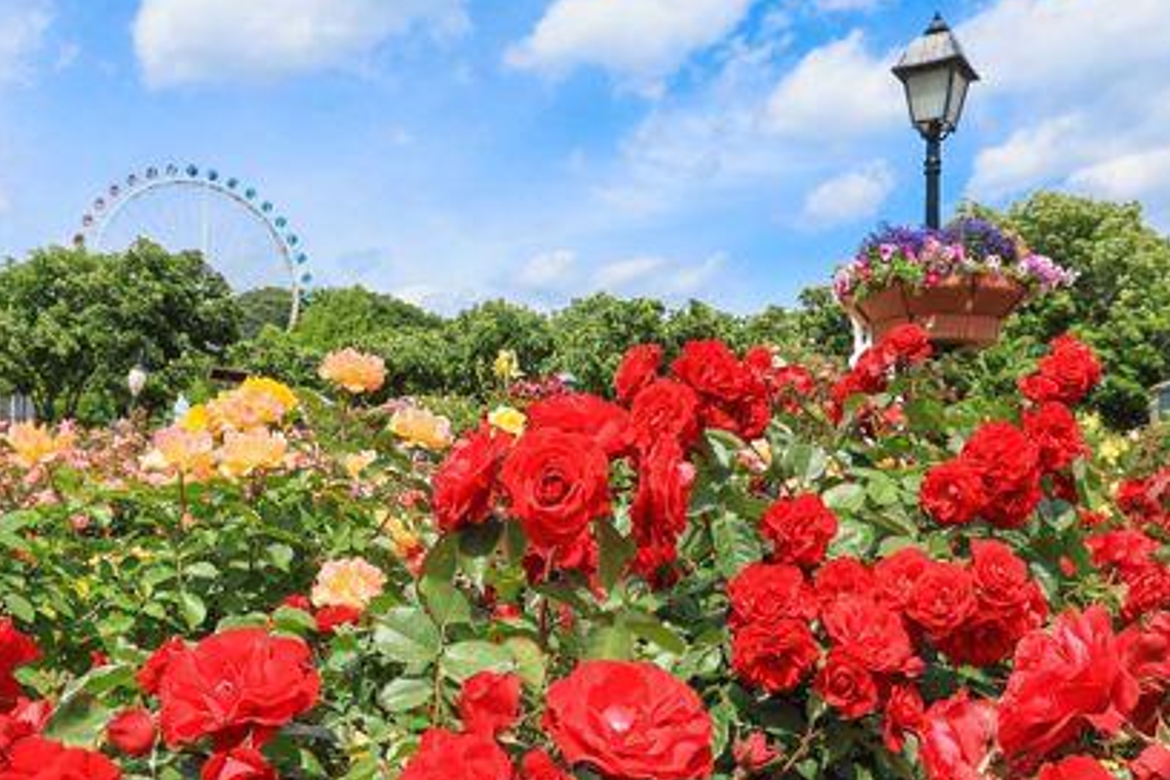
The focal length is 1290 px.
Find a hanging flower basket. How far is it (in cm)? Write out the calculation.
Pixel: (942, 282)
Edge pixels: (833, 291), (1068, 270)
Size in pixels = √((1068 - 833)² + (291 - 270)²) = 236 px
Real size ≈ 80.3 cm
Distance from the camera = focal length × real size / size in pixels = 1290 × 80.3 / 236 = 438.9 cm
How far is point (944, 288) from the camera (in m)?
4.264
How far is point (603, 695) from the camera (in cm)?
134.9
